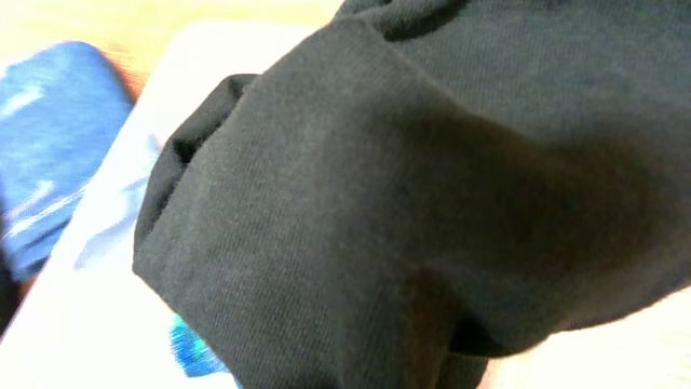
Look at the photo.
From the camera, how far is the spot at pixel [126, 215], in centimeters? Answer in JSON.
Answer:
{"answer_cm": 25}
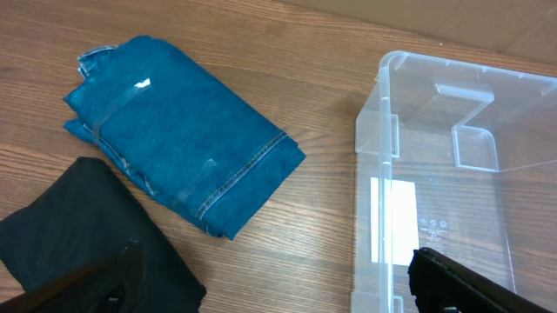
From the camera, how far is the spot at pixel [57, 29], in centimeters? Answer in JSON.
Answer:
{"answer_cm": 47}
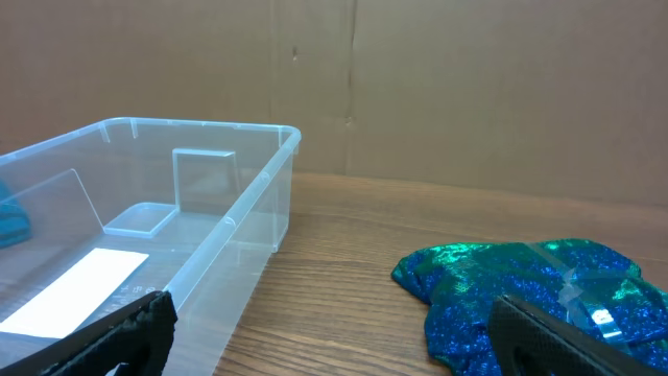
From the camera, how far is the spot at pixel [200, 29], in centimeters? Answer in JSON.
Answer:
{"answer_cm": 60}
